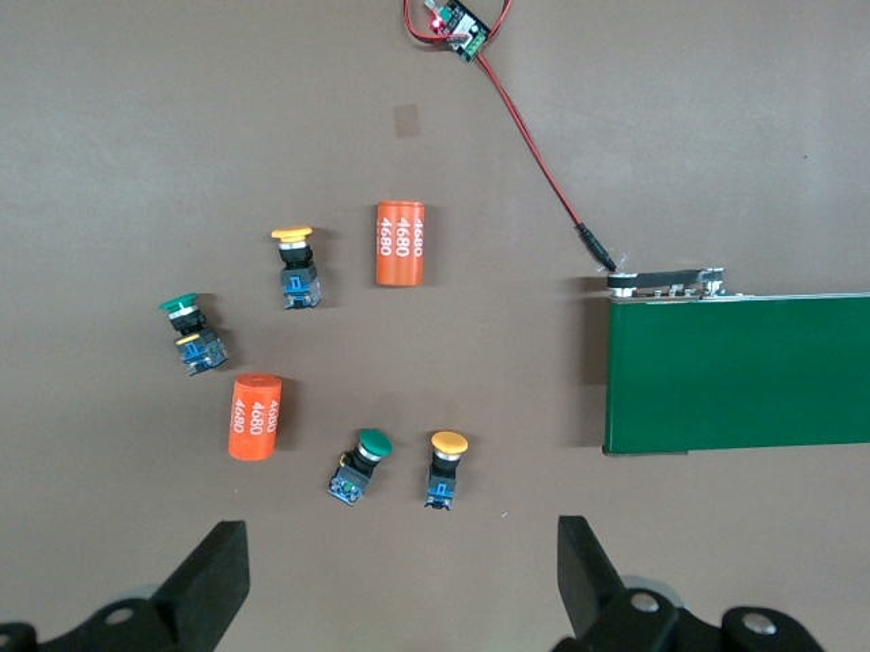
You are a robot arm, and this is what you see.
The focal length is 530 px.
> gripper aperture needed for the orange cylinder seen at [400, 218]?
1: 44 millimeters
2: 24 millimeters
1
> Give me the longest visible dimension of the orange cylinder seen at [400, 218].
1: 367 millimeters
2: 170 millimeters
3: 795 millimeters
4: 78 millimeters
4
